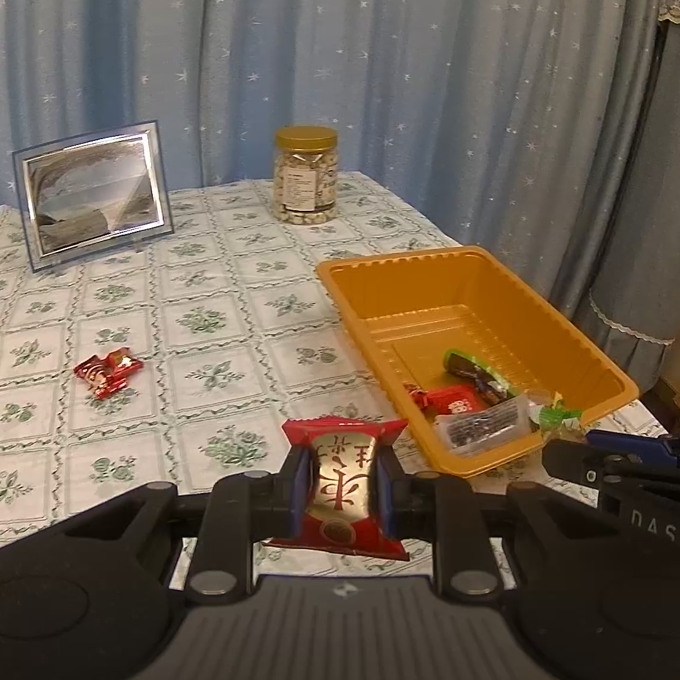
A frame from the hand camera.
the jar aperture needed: 9 cm
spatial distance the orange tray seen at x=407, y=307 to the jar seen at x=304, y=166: 28 cm
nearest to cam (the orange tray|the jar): the orange tray
